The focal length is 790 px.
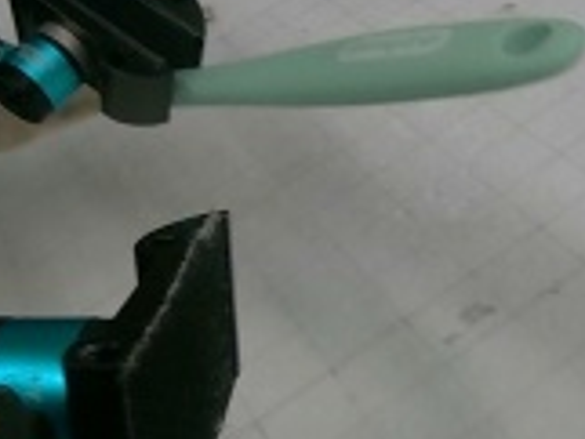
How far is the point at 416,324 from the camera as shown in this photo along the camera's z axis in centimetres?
21.0

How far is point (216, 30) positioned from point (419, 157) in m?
0.152

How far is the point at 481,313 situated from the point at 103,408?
149mm

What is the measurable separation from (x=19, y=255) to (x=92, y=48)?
0.477 feet

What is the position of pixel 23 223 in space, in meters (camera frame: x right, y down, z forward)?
(-0.103, 0.002, 0.317)

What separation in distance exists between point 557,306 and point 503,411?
0.107 feet

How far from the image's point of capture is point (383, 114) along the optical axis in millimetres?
280

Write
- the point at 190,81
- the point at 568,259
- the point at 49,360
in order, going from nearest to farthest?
the point at 49,360 < the point at 190,81 < the point at 568,259

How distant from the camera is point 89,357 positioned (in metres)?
0.074

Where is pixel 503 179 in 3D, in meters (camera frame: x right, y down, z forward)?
(0.064, -0.012, 0.235)

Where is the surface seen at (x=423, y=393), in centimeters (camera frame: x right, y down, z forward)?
(3.3, 4.4, 19.4)

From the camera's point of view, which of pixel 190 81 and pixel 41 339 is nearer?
pixel 41 339

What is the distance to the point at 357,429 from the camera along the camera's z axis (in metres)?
0.194

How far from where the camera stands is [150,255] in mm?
94

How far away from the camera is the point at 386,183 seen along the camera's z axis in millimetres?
254

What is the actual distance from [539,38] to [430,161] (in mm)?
135

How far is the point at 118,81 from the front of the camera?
17.8 cm

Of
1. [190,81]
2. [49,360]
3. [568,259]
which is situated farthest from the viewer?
[568,259]

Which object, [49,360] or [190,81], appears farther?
[190,81]

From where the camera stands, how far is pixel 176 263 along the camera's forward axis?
91 mm

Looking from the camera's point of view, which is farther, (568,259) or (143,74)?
(568,259)

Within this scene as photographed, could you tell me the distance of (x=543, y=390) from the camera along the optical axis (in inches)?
7.16

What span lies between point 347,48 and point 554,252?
9.8 centimetres
